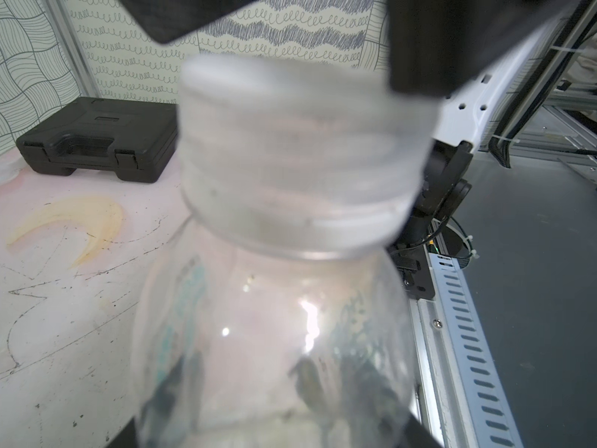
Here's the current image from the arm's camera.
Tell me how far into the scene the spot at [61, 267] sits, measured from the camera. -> approx. 30.6 centimetres
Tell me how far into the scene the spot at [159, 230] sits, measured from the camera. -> approx. 36.8 centimetres
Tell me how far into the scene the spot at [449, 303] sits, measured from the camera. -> approx. 34.8 centimetres
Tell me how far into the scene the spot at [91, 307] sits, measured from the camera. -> approx. 28.1 centimetres
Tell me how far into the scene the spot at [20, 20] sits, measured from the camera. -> approx. 45.4 centimetres
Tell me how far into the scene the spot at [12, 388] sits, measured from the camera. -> approx. 22.1 centimetres
